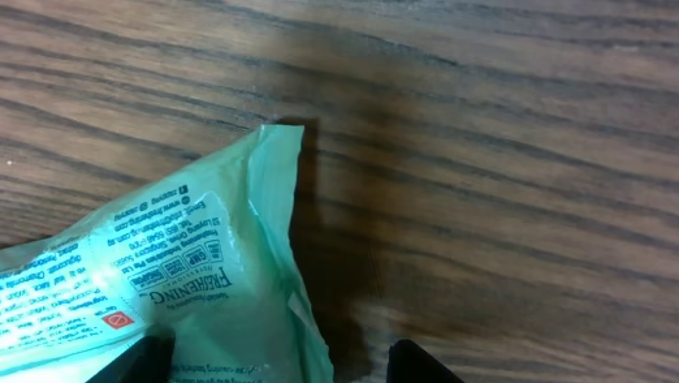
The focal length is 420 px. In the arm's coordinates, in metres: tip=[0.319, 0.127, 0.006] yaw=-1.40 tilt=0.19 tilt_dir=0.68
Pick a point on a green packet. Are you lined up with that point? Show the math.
Green packet: at (0, 326)
Where the gripper would land: (280, 360)
Offset right in the image ≈ -0.068 m
Offset up in the image ≈ 0.004 m
Image right, in the arm's axes = (cos(yaw), sin(yaw)) = (cos(-1.40), sin(-1.40)) = (0.170, -0.985)
Image up, in the arm's axes = (-sin(yaw), cos(yaw)) = (0.985, 0.170)
Move = offset right × image right + offset up × image up = -0.068 × (0.170, -0.985) + 0.004 × (0.985, 0.170) = (-0.008, 0.068) m
Target = tip + move = (0.319, 0.127) + (-0.008, 0.068) = (0.311, 0.195) m
Length of the move = √((-0.008)² + 0.068²) = 0.068 m
Lined up (within 0.02 m)? 0.068 ≥ 0.02, so no
